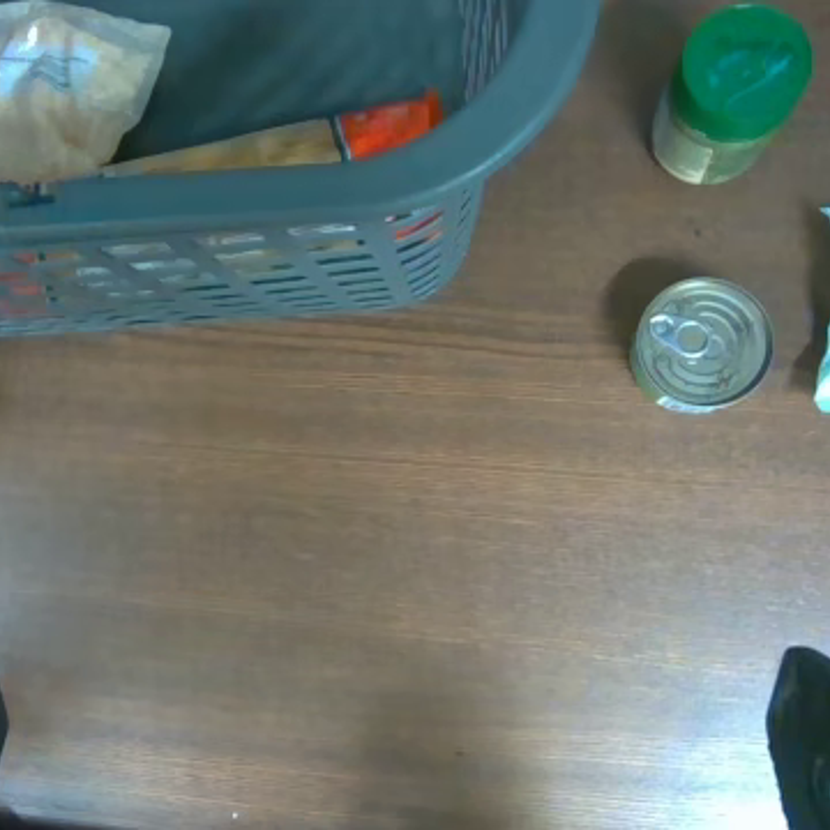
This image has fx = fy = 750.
How big is the gap between the gripper tips and the green-lidded jar? [mm] Just the number. -> 402
Side of the tin can with respect to the end effector: left or right? -> right
depth from camera for the tin can
[mm] Just the number. -> 429
